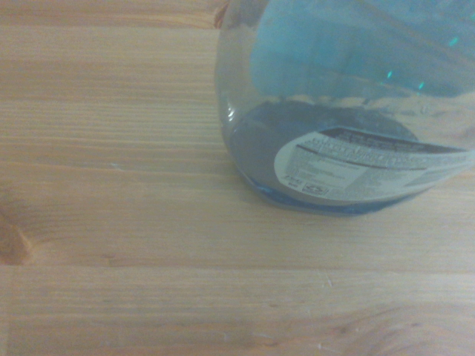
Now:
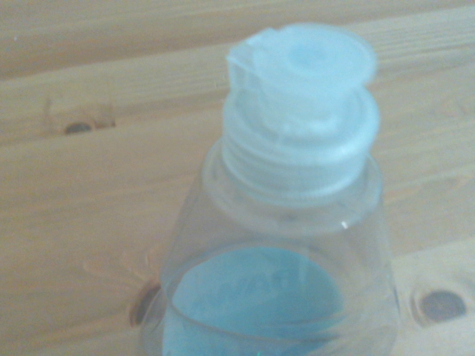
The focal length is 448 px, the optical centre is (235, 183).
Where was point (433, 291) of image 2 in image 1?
out of view
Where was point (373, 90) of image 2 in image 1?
out of view
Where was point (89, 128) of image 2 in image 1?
out of view
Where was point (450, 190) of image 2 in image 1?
out of view
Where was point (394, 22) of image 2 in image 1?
out of view
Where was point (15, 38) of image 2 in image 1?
out of view
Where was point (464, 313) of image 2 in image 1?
out of view
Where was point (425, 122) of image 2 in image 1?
out of view
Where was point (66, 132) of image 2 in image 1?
out of view
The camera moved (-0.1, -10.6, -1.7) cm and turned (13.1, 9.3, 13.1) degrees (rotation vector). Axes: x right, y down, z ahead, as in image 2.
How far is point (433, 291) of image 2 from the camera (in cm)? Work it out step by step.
In image 1: out of view, so can't triangulate
Depth ≈ 30.8 cm
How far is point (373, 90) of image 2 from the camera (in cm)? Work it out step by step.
In image 1: out of view, so can't triangulate
Depth ≈ 37.1 cm
